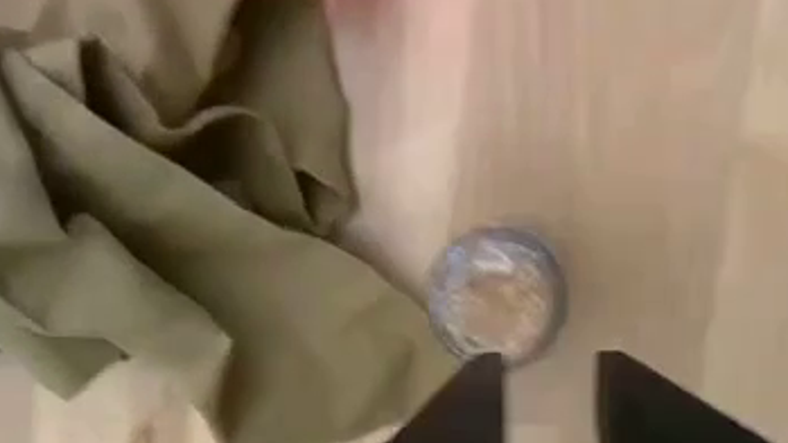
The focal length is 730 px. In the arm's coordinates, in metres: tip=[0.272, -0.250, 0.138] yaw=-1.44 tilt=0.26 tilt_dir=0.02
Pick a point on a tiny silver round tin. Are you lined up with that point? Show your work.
Tiny silver round tin: at (495, 290)
Going straight down, the gripper lands at: (501, 306)
Gap right in the picture ≈ -0.001 m
Gap up in the picture ≈ 0.004 m
Picture right, in the arm's axes = (cos(yaw), sin(yaw)) = (cos(-1.44), sin(-1.44)) = (0.130, -0.991)
Picture up, in the arm's axes = (-sin(yaw), cos(yaw)) = (0.991, 0.130)
Move = gap right × picture right + gap up × picture up = -0.001 × (0.130, -0.991) + 0.004 × (0.991, 0.130) = (0.004, 0.002) m
Goal = tip + move = (0.272, -0.250) + (0.004, 0.002) = (0.276, -0.248) m
Distance to move = √(0.004² + 0.002²) = 0.004 m
Lined up (within 0.02 m)? 0.004 < 0.02, so yes
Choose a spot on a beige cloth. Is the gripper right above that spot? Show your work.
Beige cloth: at (59, 188)
Going straight down, the gripper lands at: (501, 306)
Gap right in the picture ≈ -0.111 m
Gap up in the picture ≈ 0.032 m
Picture right, in the arm's axes = (cos(yaw), sin(yaw)) = (cos(-1.44), sin(-1.44)) = (0.130, -0.991)
Picture up, in the arm's axes = (-sin(yaw), cos(yaw)) = (0.991, 0.130)
Move = gap right × picture right + gap up × picture up = -0.111 × (0.130, -0.991) + 0.032 × (0.991, 0.130) = (0.017, 0.114) m
Goal = tip + move = (0.272, -0.250) + (0.017, 0.114) = (0.289, -0.136) m
Distance to move = √(0.017² + 0.114²) = 0.115 m
Lined up (within 0.02 m)? 0.115 ≥ 0.02, so no
